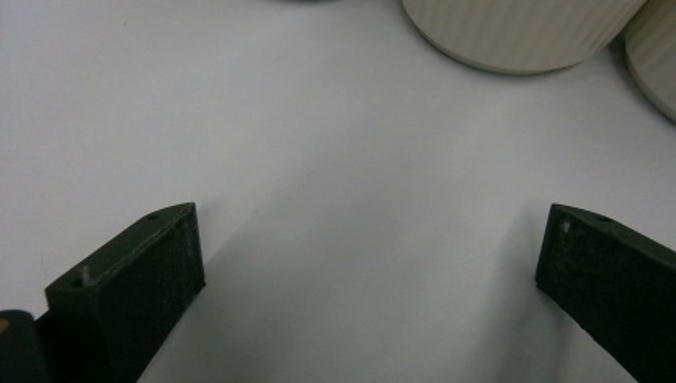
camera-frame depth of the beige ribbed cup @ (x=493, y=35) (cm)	11.5
